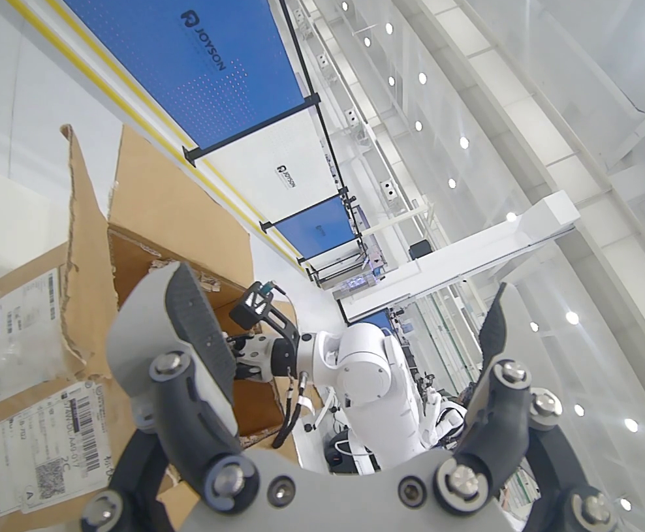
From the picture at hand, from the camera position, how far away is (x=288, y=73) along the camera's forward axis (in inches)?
86.07

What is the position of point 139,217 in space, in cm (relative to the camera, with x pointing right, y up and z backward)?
(-19.4, 5.1, -34.2)

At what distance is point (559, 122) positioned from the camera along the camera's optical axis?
5.28m

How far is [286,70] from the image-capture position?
2.17 meters

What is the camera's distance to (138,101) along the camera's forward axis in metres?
2.09

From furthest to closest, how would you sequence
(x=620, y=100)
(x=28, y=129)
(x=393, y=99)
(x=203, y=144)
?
(x=393, y=99), (x=620, y=100), (x=203, y=144), (x=28, y=129)

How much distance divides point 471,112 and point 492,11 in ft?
6.20

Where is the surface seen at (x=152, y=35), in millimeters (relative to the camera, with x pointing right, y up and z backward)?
(-961, 1295, -1776)

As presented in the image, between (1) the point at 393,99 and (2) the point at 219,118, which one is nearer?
(2) the point at 219,118

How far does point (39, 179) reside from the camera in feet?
3.92

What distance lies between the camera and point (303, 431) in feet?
8.45

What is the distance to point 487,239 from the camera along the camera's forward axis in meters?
5.87

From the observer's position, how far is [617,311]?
505.1 cm

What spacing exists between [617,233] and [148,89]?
6.63 metres

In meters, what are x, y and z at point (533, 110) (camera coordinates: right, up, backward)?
(3.940, 2.931, -5.461)

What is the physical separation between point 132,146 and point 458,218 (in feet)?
28.09

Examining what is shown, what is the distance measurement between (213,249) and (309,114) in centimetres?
239.5

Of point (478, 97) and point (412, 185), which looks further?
point (412, 185)

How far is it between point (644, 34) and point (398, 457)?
633.8 cm

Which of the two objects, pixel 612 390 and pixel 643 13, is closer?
pixel 643 13

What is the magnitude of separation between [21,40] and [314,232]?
10.604 feet

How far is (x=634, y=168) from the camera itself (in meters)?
4.29

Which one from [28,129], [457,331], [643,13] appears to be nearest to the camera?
[28,129]
